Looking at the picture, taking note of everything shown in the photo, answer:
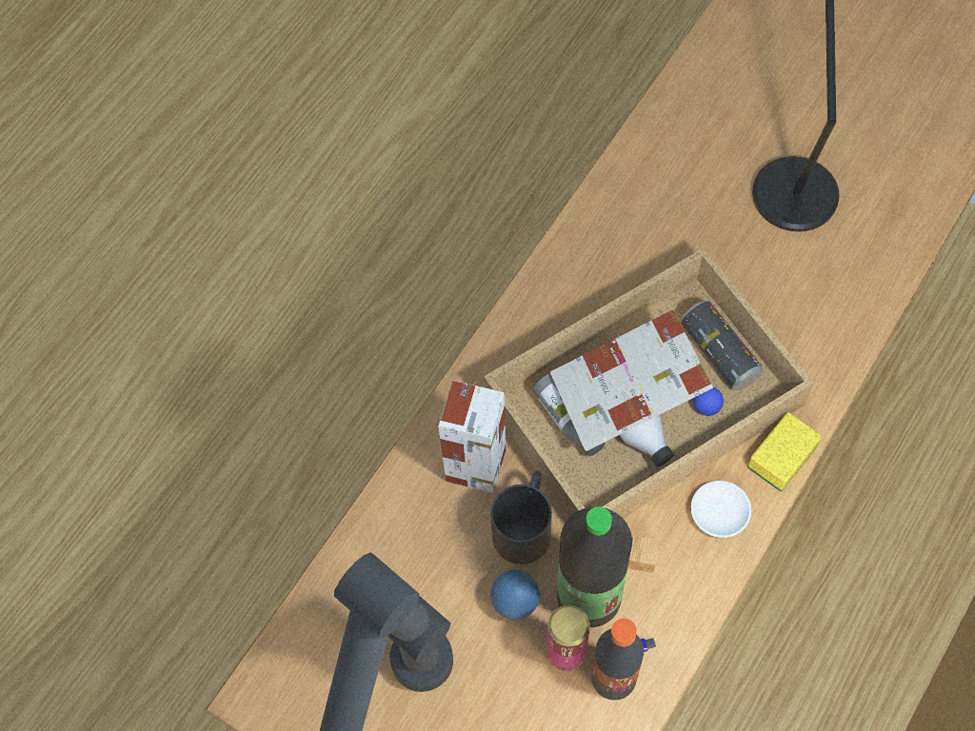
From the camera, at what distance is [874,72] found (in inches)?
93.72

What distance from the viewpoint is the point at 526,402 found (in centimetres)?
214.1

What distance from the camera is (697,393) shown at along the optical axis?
2.010m

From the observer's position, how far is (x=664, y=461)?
206.5 cm

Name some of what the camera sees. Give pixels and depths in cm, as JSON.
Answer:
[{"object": "ball", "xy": [708, 402], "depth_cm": 209.0}, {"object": "mug", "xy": [522, 522], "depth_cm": 206.1}]

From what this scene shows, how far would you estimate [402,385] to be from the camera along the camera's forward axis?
295.7 centimetres

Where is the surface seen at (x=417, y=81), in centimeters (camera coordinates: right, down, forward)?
(-15.5, -62.9, 327.8)

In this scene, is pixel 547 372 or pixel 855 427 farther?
pixel 855 427

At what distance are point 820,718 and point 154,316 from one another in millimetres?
1524

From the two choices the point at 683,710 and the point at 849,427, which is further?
the point at 849,427

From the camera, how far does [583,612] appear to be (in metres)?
1.872

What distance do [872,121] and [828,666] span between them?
99.8 cm

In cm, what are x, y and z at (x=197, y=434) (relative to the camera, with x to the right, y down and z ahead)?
(-57.2, 13.6, 292.2)

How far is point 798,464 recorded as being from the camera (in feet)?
6.727

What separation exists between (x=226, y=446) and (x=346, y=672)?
1.327m

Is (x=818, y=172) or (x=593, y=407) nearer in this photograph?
(x=593, y=407)

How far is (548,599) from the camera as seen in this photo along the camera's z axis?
6.615 feet

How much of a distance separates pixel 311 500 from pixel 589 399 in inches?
37.69
